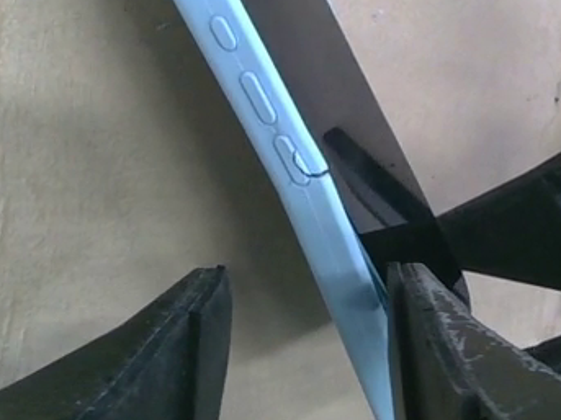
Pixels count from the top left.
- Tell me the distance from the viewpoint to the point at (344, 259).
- 14.9 cm.
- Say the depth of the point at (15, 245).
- 15.3 cm.
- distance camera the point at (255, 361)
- 20.2 cm.
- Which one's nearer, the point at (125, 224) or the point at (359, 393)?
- The point at (125, 224).
